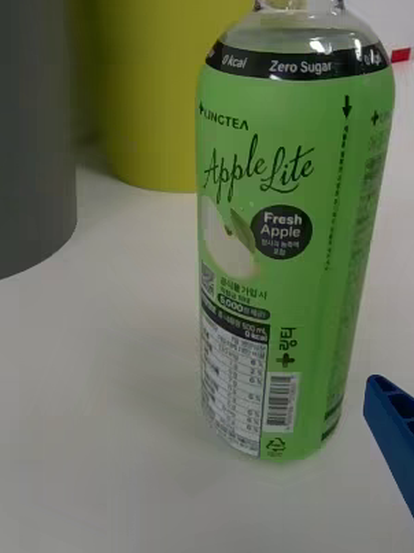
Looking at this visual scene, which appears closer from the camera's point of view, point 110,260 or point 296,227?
point 296,227

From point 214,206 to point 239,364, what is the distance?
6.4cm

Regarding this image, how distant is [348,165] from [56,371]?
0.617ft

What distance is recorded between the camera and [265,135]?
0.500 feet

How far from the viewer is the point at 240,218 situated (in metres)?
0.171

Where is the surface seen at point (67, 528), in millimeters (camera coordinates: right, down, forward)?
(-53, 96, 208)

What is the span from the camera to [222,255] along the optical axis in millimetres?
185

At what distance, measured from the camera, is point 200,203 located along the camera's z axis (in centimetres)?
18.8

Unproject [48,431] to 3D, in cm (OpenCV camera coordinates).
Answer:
(-7.3, 7.1, 24.7)

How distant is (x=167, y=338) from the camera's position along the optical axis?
0.980 ft

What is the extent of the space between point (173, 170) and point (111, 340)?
0.185 m

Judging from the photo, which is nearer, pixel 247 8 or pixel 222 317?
pixel 222 317

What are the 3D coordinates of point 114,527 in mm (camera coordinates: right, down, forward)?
(-35, 95, 208)

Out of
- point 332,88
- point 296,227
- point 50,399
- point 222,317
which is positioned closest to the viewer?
point 332,88

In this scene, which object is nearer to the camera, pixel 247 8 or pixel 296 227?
pixel 296 227

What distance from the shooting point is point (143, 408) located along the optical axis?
0.258m

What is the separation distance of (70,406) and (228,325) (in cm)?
10.4

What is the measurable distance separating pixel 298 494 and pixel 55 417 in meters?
0.113

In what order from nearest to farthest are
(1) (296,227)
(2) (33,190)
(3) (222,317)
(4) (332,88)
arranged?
1. (4) (332,88)
2. (1) (296,227)
3. (3) (222,317)
4. (2) (33,190)

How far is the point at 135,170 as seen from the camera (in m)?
0.450

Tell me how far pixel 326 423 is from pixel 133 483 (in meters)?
0.083

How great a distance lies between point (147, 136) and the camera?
42.2 centimetres

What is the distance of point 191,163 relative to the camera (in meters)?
0.429
